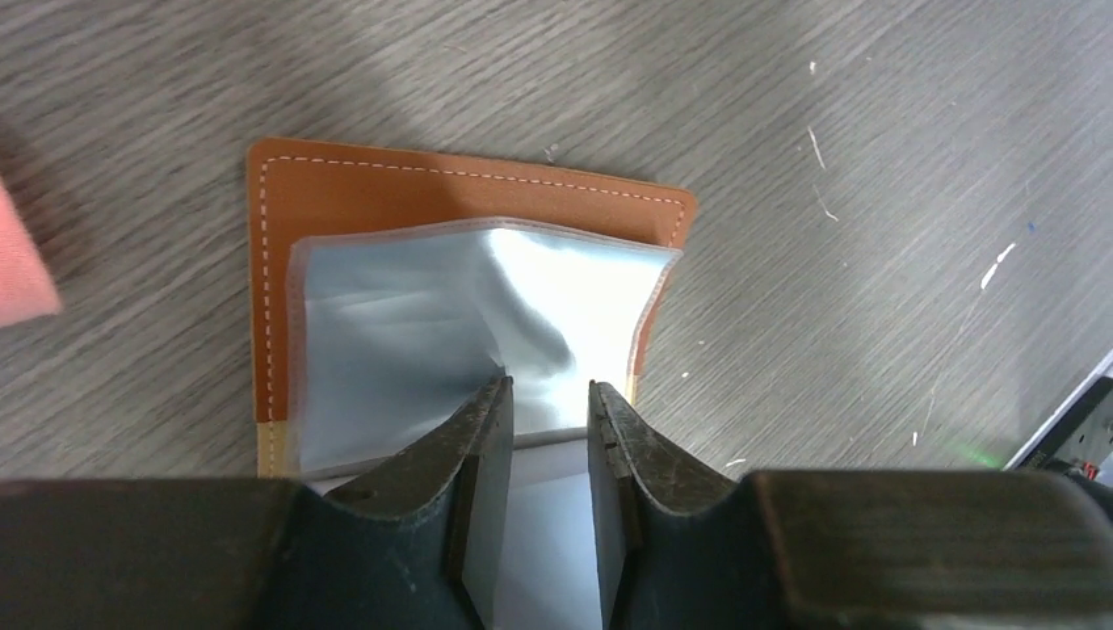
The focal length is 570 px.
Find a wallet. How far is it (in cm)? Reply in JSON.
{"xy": [453, 269], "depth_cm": 13.1}
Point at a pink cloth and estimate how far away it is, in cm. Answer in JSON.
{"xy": [29, 294], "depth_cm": 9.1}
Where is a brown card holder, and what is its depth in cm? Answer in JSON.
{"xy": [326, 189], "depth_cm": 11.6}
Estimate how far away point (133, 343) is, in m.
0.109
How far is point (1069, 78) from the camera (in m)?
0.244
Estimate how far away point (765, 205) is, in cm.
17.9
